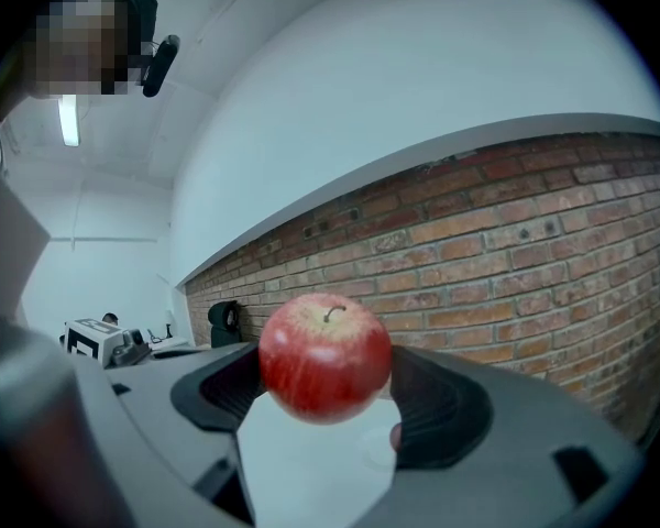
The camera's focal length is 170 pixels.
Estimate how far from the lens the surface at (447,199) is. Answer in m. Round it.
Approximately 0.37 meters.
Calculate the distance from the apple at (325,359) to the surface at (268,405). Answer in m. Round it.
Somewhere around 0.70 meters.
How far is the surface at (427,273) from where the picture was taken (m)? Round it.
I'd estimate 0.41 meters.
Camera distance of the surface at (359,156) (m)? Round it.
0.36 meters or so.
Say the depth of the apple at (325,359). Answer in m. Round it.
Maybe 0.06 meters.
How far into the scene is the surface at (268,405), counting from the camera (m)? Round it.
About 0.49 meters.
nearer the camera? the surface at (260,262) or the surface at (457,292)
The surface at (457,292) is nearer the lens.
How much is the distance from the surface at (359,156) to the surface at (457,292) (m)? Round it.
Around 0.42 meters, point to point.
